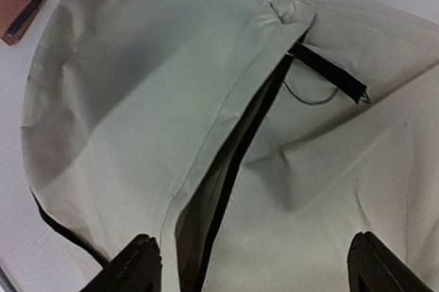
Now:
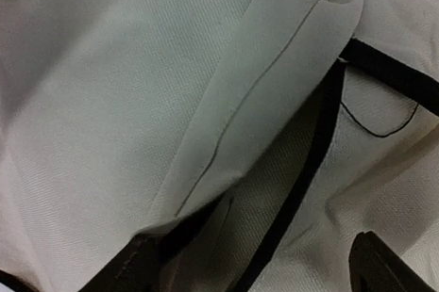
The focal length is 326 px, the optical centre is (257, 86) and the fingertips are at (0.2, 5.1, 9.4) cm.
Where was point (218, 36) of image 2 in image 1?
[223, 54]
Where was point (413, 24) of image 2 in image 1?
[352, 41]
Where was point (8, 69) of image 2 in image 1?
[89, 78]
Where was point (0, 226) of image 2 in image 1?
[68, 190]
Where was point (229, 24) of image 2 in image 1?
[229, 47]
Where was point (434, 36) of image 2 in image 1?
[367, 48]
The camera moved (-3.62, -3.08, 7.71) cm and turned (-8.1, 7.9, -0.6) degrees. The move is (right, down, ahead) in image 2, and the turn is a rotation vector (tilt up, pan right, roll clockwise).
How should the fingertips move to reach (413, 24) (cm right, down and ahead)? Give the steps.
Match in image 1: (352, 41)
Lens distortion: too large to triangulate
Estimated depth ≈ 13.2 cm
Right of the camera ≈ 7.0 cm
Down from the camera ≈ -2.7 cm
From the fingertips = (right, down, depth) − fingertips = (7.0, -2.7, 13.2) − (0.2, 5.1, 9.4) = (6.8, -7.8, 3.8) cm
Would closing now pinch that exact spot? no
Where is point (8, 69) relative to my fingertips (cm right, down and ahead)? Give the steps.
Match in image 1: (89, 78)
Lens distortion: significant, but it mostly cancels in the depth
Corrected for the turn = (89, 78) rotated by (8.1, -7.9, 0.6) degrees = (25, 26)
Disparity in y = 26 − 69 = -43 px
Pixels from centre = 26 − 86 = -60 px
Depth = (focal length × move down − pixels from centre × move ahead) / disparity = (326 × (-3.08) − (-60) × 7.71) / (-43) = (-1004.08 − (-462.6)) / (-43) = -541.48 / (-43) = 12.6 cm
Right of the camera ≈ -12.1 cm
Down from the camera ≈ -0.8 cm
From the fingertips = (right, down, depth) − fingertips = (-12.1, -0.8, 12.6) − (0.2, 5.1, 9.4) = (-12.3, -5.9, 3.2) cm
Would closing now pinch that exact spot? no
